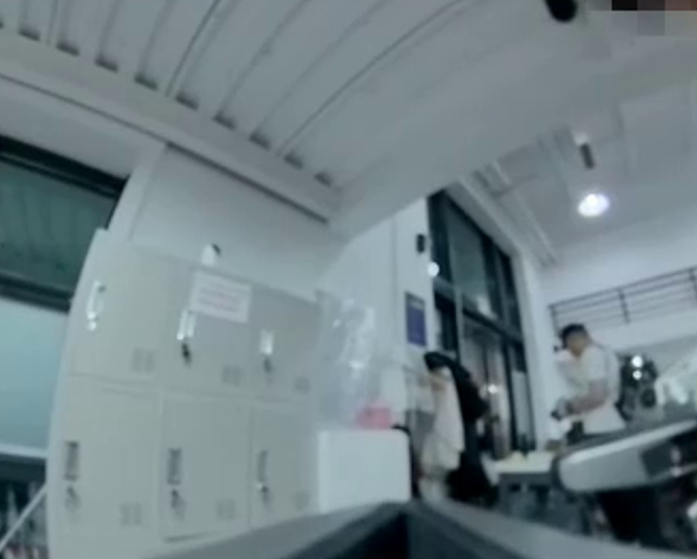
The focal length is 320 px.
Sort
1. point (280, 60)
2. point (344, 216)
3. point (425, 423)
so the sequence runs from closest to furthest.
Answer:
1. point (280, 60)
2. point (425, 423)
3. point (344, 216)

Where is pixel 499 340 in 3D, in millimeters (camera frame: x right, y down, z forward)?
(2297, 879, 4470)

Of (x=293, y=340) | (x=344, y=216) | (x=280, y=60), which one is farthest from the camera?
(x=344, y=216)

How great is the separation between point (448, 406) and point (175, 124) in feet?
7.510

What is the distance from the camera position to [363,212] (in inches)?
81.08

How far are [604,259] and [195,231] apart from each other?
7037 mm

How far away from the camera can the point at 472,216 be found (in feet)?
16.787

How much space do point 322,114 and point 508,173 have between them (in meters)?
4.193

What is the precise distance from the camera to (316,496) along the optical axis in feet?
3.413

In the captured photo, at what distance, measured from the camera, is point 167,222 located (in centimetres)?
154.2

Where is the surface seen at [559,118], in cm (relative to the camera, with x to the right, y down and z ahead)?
(92.0, -78.2, 124.8)

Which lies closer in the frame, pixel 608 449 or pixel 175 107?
pixel 608 449

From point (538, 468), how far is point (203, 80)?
269.5 cm

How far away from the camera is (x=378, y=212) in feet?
6.700

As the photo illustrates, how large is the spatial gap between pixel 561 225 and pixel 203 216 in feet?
21.106

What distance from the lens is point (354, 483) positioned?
1.129 m

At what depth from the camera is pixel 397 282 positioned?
2611 mm

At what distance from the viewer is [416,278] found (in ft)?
9.273

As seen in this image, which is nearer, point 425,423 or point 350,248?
point 425,423

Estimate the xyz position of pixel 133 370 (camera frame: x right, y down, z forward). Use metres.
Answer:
(-0.639, 0.238, 0.851)

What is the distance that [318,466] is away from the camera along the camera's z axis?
1.103 meters

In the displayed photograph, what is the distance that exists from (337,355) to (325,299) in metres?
0.273

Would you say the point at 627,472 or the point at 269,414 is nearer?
the point at 627,472
